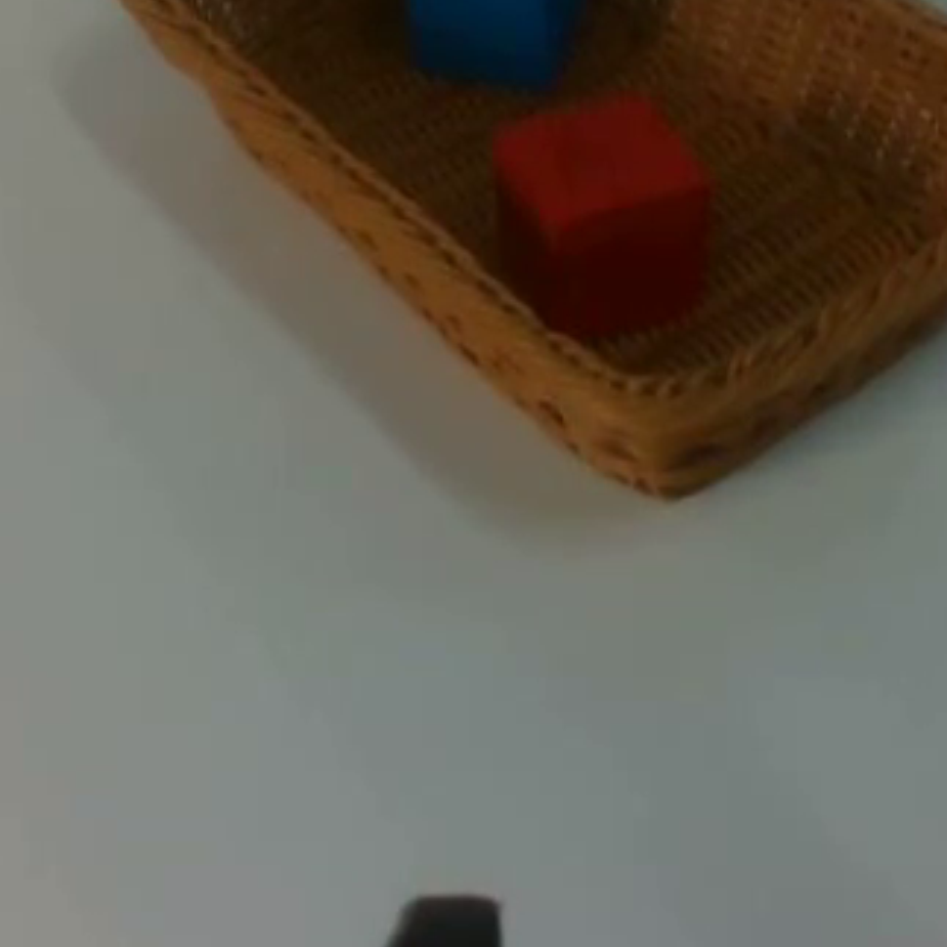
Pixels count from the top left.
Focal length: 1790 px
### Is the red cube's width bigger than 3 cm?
Yes

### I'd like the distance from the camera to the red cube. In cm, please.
Around 51.5 cm

